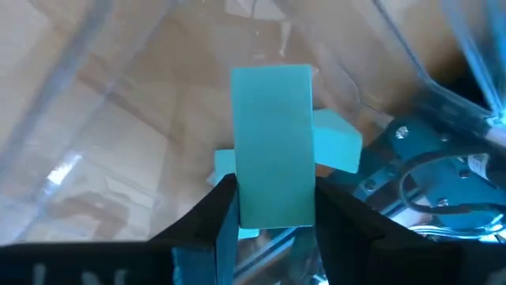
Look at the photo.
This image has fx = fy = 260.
The pale mint green block width? In m, please. Leave out the unit. Answer: 0.028
How long is the pale mint green block physically? In m, please. Leave out the unit. Answer: 0.058
the depth at the pale mint green block? In m, please. Leave out the unit. Answer: 0.092
